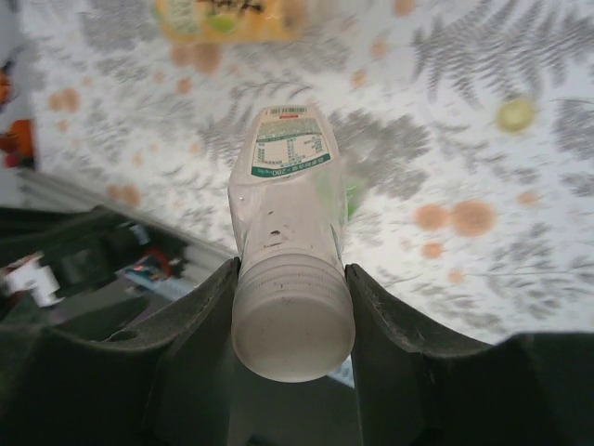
(1) Farther one, the surface at (408, 180) or the surface at (439, 351)? Answer in a sentence.
Solution: The surface at (408, 180) is the more distant one.
(2) Tell me by how much the point @ (513, 113) is farther from the camera than the pale bottle @ (288, 186). Roughly is fine. Tell me briefly.
Solution: 17 cm.
(3) how far away is the surface at (21, 136) from the camera in this shot
Roughly is fine. Tell me briefly.
Solution: Roughly 69 cm.
(4) the surface at (208, 210) further than 30 cm from cam
Solution: Yes.
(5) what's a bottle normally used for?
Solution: holding and pouring liquids
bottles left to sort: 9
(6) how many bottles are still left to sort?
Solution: there are 9 bottles left to sort.
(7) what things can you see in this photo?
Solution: a pale bottle held between dark gripper fingers, a yellow-orange item, a small yellowish disc, a patterned surface and some blurry dark clutter at the left.
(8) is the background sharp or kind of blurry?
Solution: it's pretty blurry, especially the clutter over on the left.
